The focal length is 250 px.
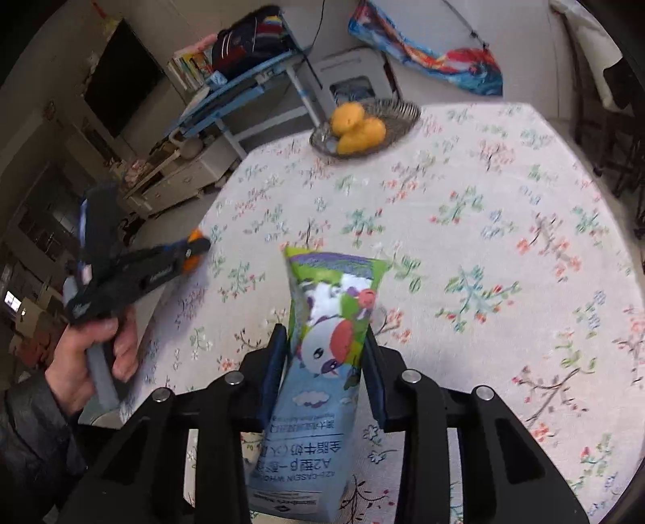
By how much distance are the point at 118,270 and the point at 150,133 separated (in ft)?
7.627

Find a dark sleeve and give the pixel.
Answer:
[24,435]

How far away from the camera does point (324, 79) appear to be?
33.93 inches

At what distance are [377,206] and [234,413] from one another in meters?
0.189

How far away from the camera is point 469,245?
0.484ft

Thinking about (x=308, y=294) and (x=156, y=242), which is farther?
(x=156, y=242)

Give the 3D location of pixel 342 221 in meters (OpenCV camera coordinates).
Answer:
(0.017, -0.042, 0.212)

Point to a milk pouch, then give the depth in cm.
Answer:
(322, 362), 9.3 cm

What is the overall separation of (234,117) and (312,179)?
4.805ft

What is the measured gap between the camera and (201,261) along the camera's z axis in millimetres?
276

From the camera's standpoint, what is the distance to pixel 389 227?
0.187 metres

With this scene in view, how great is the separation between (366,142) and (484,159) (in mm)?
127

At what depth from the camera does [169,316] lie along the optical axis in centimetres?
24.5

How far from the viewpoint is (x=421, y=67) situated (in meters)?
0.656

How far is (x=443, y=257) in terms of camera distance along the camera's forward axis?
0.499 feet

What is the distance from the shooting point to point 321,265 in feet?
0.343

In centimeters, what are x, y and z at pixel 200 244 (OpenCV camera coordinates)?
(-13.1, -2.8, 24.1)

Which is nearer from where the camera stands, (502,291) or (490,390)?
(490,390)

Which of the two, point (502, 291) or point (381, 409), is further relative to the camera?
point (502, 291)
